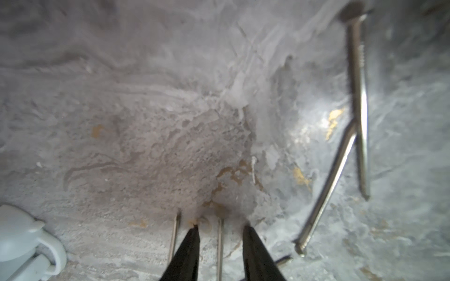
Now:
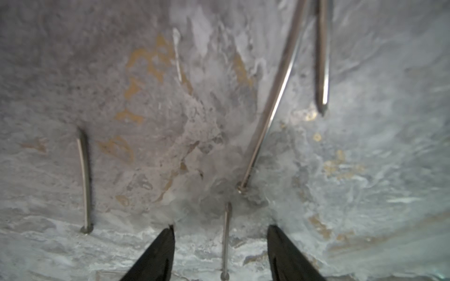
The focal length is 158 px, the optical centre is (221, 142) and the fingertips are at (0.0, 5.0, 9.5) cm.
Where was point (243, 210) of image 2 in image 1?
[299, 263]
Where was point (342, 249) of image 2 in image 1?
out of view
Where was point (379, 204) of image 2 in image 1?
[425, 257]
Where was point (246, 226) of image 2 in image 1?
[302, 275]
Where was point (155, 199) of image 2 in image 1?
[224, 256]
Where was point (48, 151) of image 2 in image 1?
[147, 226]
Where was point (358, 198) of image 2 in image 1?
[404, 253]
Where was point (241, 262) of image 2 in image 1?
out of view
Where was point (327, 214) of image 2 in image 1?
[376, 265]
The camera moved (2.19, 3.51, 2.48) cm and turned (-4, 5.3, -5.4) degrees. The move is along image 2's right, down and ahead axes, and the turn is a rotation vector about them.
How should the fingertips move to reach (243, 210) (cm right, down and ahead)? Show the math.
In image 1: (299, 263)
Lens distortion: small, but non-square pixels can throw off triangulation
Estimated depth ≈ 8.5 cm
Right of the camera ≈ 1.2 cm
Down from the camera ≈ 3.5 cm
From the fingertips = (right, down, depth) − fingertips = (1.2, 3.5, 8.5) − (0.0, 5.0, 9.5) = (1.2, -1.5, -1.0) cm
Is that point where the fingertips would close? no
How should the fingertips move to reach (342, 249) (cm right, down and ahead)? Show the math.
In image 1: out of view, so can't triangulate
Estimated depth ≈ 9.6 cm
Right of the camera ≈ 7.3 cm
Down from the camera ≈ 6.1 cm
From the fingertips = (right, down, depth) − fingertips = (7.3, 6.1, 9.6) − (0.0, 5.0, 9.5) = (7.3, 1.1, 0.1) cm
Is that point where the fingertips would close? no
